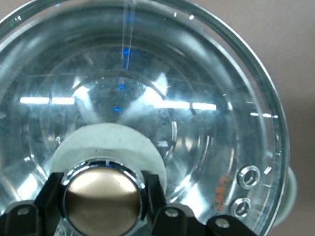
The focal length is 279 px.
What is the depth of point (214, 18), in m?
0.194
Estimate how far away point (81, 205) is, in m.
0.141
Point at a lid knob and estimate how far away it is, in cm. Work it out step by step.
Pixel: (105, 200)
Opposite edges: (64, 203), (140, 203)
Apparent size = 140 - 64 = 76 px
Real size ~ 3.9 cm
Depth = focal length * real size / apparent size = 279 * 3.9 / 76 = 14.3 cm
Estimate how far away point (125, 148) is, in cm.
16.3
